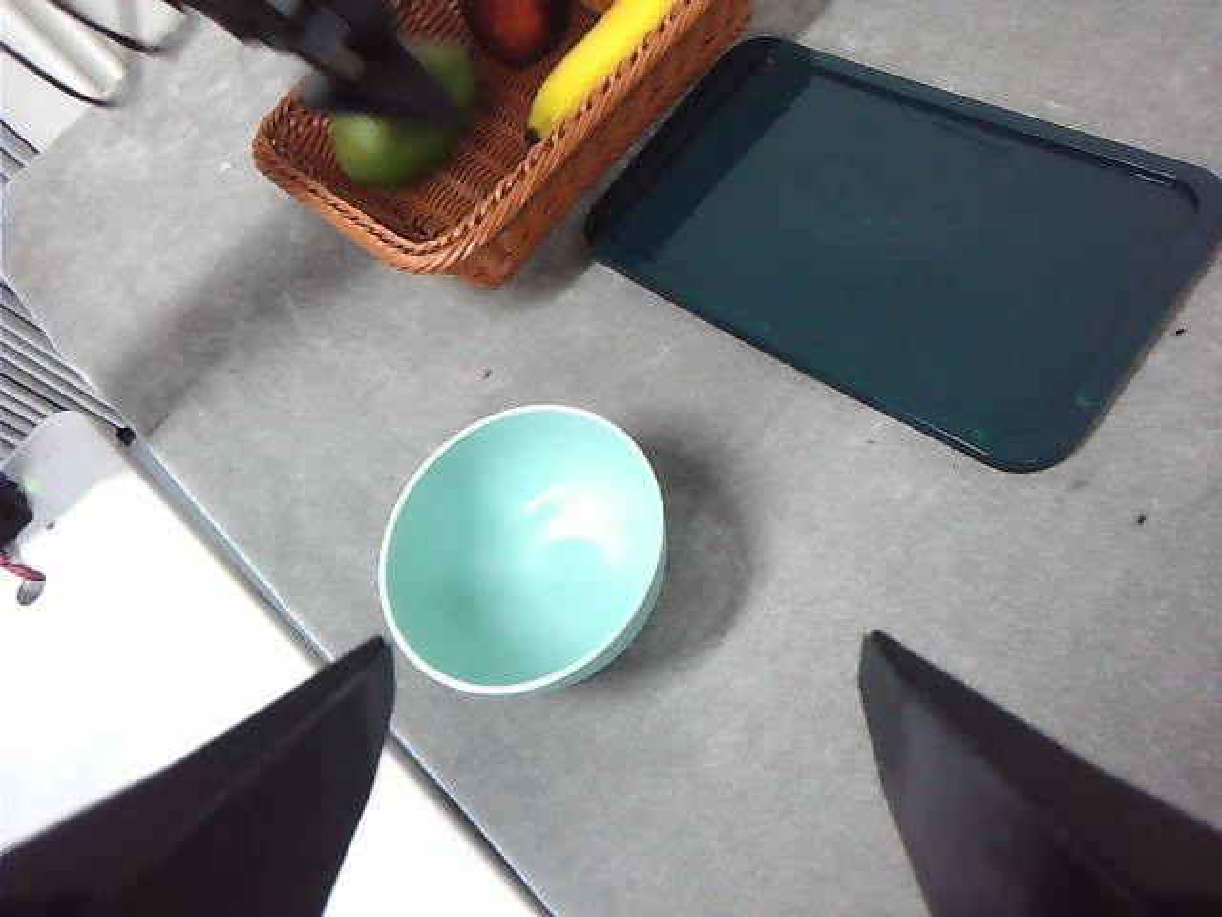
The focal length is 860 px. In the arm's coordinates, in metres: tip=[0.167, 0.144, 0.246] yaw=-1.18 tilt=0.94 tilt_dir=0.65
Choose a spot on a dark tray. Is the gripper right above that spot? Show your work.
Dark tray: at (907, 241)
Spot straight below the gripper: (833, 844)
Offset right in the image ≈ 0.066 m
Offset up in the image ≈ 0.254 m
Image right, in the arm's axes = (cos(yaw), sin(yaw)) = (cos(-1.18), sin(-1.18)) = (0.381, -0.925)
Image up, in the arm's axes = (-sin(yaw), cos(yaw)) = (0.925, 0.381)
Move = offset right * image right + offset up * image up = 0.066 * (0.381, -0.925) + 0.254 * (0.925, 0.381) = (0.260, 0.036) m
Target = tip + move = (0.167, 0.144) + (0.260, 0.036) = (0.427, 0.180) m
Distance to move = sqrt(0.260^2 + 0.036^2) = 0.262 m
Lined up (within 0.02 m)? 0.262 >= 0.02, so no
